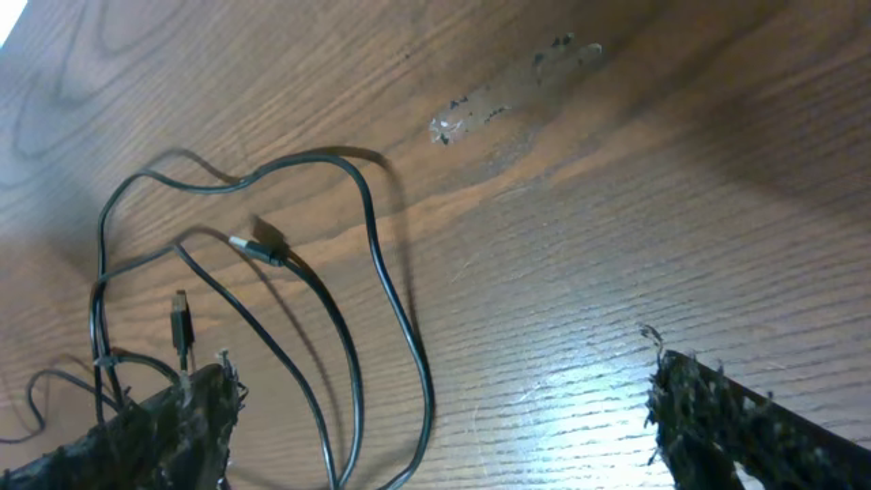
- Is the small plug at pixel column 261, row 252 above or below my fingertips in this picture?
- above
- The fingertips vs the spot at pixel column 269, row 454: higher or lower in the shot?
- higher
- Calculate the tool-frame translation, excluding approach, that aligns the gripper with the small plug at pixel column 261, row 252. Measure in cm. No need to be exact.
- left 10 cm, down 4 cm
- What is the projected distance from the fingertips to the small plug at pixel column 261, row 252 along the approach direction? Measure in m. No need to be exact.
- 0.16 m
